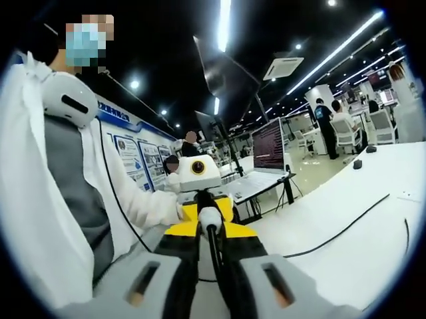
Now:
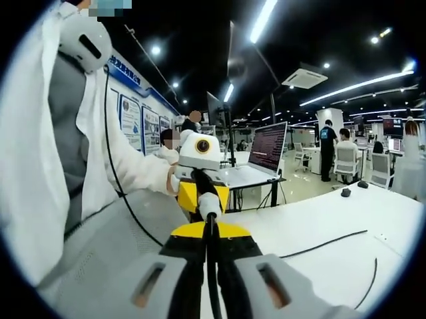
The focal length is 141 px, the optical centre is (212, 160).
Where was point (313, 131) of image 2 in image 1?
[307, 115]
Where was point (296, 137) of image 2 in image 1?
[294, 126]
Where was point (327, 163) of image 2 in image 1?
[331, 139]
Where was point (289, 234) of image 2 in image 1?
[313, 226]
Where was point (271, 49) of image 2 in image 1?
[241, 50]
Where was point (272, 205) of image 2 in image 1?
[289, 201]
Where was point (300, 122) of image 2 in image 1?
[293, 110]
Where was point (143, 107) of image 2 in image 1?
[139, 142]
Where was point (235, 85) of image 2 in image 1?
[220, 96]
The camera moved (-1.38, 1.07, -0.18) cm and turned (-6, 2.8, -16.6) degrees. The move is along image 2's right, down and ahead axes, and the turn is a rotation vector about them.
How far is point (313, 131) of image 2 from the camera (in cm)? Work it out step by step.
In image 1: (307, 115)
Lens distortion: too large to triangulate
Estimated depth ≈ 464.6 cm
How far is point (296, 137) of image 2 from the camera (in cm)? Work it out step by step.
In image 1: (294, 126)
Lens distortion: too large to triangulate
Estimated depth ≈ 508.8 cm
